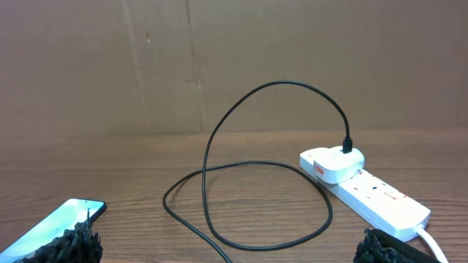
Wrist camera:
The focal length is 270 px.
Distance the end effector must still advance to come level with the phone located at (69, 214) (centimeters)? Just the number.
24.7
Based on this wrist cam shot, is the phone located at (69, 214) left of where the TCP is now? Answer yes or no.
yes
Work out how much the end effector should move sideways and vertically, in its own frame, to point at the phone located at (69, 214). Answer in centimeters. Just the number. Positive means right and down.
-25.1, 19.2
